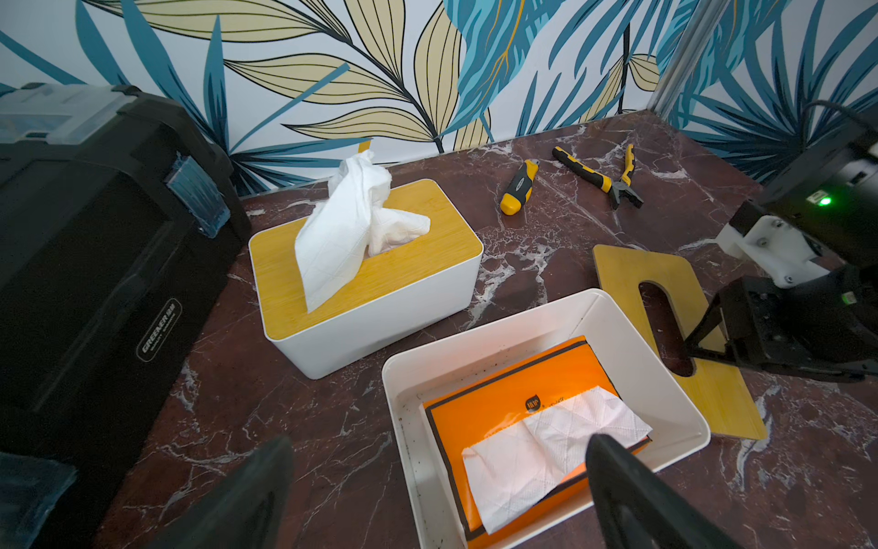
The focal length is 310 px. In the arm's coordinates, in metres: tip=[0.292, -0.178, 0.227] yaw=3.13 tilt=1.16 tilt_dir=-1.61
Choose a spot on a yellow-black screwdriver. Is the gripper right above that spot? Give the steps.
Yellow-black screwdriver: at (519, 189)
Going straight down, the gripper lands at: (425, 509)
Offset right in the image ≈ 0.139 m
Offset up in the image ≈ 0.377 m
Image right, in the arm's axes = (cos(yaw), sin(yaw)) = (cos(3.13), sin(3.13)) = (-1.000, 0.012)
Image up, in the arm's axes = (-sin(yaw), cos(yaw)) = (-0.012, -1.000)
Move = offset right × image right + offset up × image up = 0.139 × (-1.000, 0.012) + 0.377 × (-0.012, -1.000) = (-0.144, -0.375) m
New position = tip + move = (0.292, -0.178) + (-0.144, -0.375) = (0.148, -0.553) m
Length of the move = √((-0.144)² + (-0.375)²) = 0.402 m
Lined up (within 0.02 m)? 0.402 ≥ 0.02, so no
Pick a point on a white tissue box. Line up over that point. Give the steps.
White tissue box: at (413, 284)
Going straight down, the gripper lands at: (425, 509)
Offset right in the image ≈ -0.016 m
Offset up in the image ≈ 0.153 m
Image right, in the arm's axes = (cos(yaw), sin(yaw)) = (cos(3.13), sin(3.13)) = (-1.000, 0.012)
Image up, in the arm's axes = (-sin(yaw), cos(yaw)) = (-0.012, -1.000)
Move = offset right × image right + offset up × image up = -0.016 × (-1.000, 0.012) + 0.153 × (-0.012, -1.000) = (0.014, -0.153) m
New position = tip + move = (0.292, -0.178) + (0.014, -0.153) = (0.306, -0.331) m
Length of the move = √(0.014² + (-0.153)²) = 0.154 m
Lined up to begin with (within 0.02 m)? 0.154 ≥ 0.02, so no
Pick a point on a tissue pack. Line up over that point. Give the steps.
Tissue pack: at (473, 412)
Going straight down, the gripper lands at: (425, 509)
Offset right in the image ≈ 0.034 m
Offset up in the image ≈ 0.050 m
Image right, in the arm's axes = (cos(yaw), sin(yaw)) = (cos(3.13), sin(3.13)) = (-1.000, 0.012)
Image up, in the arm's axes = (-sin(yaw), cos(yaw)) = (-0.012, -1.000)
Move = offset right × image right + offset up × image up = 0.034 × (-1.000, 0.012) + 0.050 × (-0.012, -1.000) = (-0.035, -0.050) m
New position = tip + move = (0.292, -0.178) + (-0.035, -0.050) = (0.257, -0.228) m
Length of the move = √((-0.035)² + (-0.050)²) = 0.061 m
Lined up to begin with (within 0.02 m)? 0.061 ≥ 0.02, so no
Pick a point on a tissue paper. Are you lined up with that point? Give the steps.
Tissue paper: at (526, 458)
Going straight down, the gripper lands at: (425, 509)
Offset right in the image ≈ 0.069 m
Offset up in the image ≈ 0.022 m
Image right, in the arm's axes = (cos(yaw), sin(yaw)) = (cos(3.13), sin(3.13)) = (-1.000, 0.012)
Image up, in the arm's axes = (-sin(yaw), cos(yaw)) = (-0.012, -1.000)
Move = offset right × image right + offset up × image up = 0.069 × (-1.000, 0.012) + 0.022 × (-0.012, -1.000) = (-0.069, -0.021) m
New position = tip + move = (0.292, -0.178) + (-0.069, -0.021) = (0.223, -0.199) m
Length of the move = √((-0.069)² + (-0.021)²) = 0.072 m
Lined up (within 0.02 m)? 0.072 ≥ 0.02, so no
